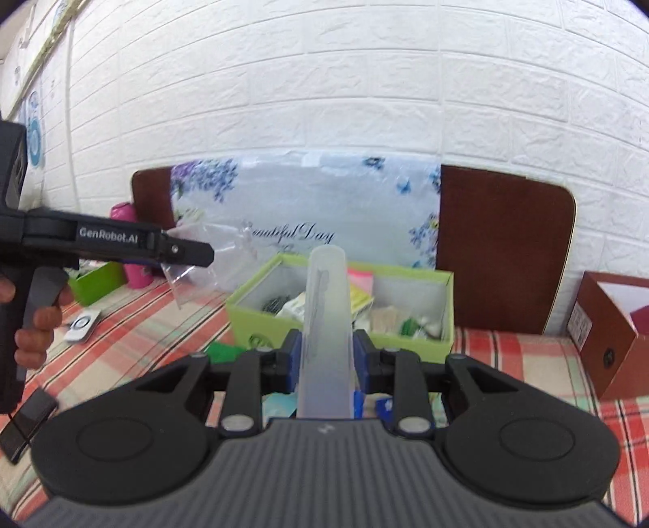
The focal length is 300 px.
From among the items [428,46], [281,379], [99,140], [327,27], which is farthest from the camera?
[99,140]

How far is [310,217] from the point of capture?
0.453 metres

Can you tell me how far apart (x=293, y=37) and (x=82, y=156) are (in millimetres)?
728

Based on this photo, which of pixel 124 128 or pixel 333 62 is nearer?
pixel 333 62

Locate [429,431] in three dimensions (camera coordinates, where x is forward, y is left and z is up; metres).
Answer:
(0.054, -0.022, -0.036)

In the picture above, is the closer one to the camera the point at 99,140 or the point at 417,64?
the point at 417,64

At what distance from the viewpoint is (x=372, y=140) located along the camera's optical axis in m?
0.400

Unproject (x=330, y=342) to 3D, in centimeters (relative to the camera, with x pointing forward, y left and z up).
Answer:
(13.1, -0.2, -3.5)

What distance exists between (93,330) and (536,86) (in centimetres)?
82.4

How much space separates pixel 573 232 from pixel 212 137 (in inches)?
24.34

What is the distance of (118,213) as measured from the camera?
523 mm

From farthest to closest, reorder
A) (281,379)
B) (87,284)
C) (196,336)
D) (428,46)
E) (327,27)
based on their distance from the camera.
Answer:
1. (87,284)
2. (196,336)
3. (327,27)
4. (428,46)
5. (281,379)

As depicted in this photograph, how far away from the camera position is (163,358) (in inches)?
15.27

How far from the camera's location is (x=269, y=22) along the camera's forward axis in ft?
1.182

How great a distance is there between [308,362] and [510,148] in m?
0.391

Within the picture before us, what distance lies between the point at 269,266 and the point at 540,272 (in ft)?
1.363

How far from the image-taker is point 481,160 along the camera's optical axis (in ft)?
1.174

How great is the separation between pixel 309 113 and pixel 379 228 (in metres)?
0.201

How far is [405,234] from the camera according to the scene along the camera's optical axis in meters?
0.414

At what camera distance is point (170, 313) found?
494 mm

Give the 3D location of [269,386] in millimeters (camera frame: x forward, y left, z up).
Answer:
(92, 19, -40)

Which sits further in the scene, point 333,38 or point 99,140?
point 99,140

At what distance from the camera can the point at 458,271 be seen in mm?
409
